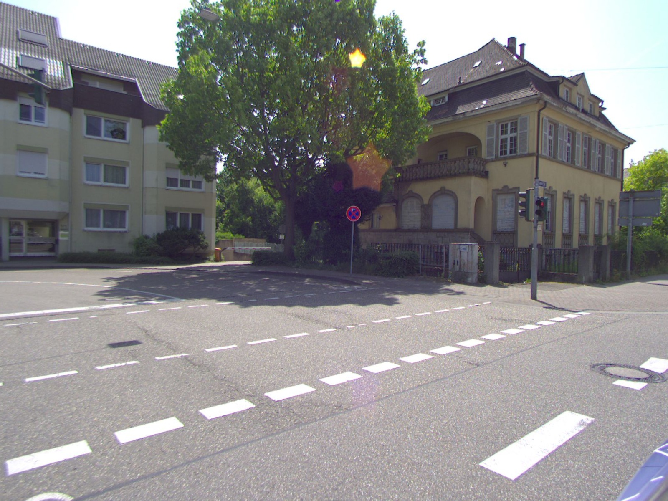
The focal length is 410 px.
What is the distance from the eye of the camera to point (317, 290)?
1352 cm

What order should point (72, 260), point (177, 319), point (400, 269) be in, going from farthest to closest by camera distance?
point (72, 260)
point (400, 269)
point (177, 319)

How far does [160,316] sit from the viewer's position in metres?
8.81

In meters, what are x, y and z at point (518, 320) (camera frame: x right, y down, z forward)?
(3.80, 1.39, 8.54)

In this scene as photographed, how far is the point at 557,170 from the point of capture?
22.8 metres

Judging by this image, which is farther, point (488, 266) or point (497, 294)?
point (488, 266)

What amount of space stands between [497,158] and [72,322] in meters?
21.4

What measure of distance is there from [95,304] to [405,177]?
19873 millimetres

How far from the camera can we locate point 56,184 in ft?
75.8

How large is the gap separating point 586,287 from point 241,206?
42.3 metres

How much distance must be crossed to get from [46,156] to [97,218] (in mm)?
4364

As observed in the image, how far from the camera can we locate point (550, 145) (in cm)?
2264

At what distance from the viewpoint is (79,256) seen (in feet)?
73.8

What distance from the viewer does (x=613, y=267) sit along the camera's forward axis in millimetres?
18331

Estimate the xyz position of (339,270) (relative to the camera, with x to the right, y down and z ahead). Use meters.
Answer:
(0.25, 0.91, 19.47)

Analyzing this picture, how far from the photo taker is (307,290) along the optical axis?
44.3 ft

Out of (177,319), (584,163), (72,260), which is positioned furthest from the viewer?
(584,163)

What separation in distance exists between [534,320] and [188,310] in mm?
7605

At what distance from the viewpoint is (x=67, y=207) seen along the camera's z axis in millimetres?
23782

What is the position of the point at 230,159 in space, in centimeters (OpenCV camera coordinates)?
(-447, -379, 1785)

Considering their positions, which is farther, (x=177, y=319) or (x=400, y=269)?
(x=400, y=269)

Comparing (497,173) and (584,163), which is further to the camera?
(584,163)

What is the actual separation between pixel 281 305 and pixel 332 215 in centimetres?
952
